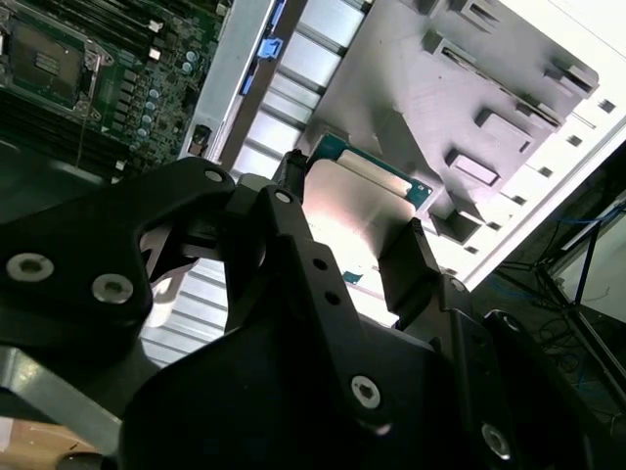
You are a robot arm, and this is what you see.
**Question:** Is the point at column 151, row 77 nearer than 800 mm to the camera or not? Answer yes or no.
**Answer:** Yes.

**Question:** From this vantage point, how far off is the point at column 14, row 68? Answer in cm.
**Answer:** 33.1 cm.

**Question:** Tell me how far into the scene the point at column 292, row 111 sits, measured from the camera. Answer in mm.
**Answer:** 371 mm.

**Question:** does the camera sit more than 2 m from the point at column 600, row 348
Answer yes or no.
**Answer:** No.

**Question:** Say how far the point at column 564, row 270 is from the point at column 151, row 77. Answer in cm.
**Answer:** 148.2 cm.

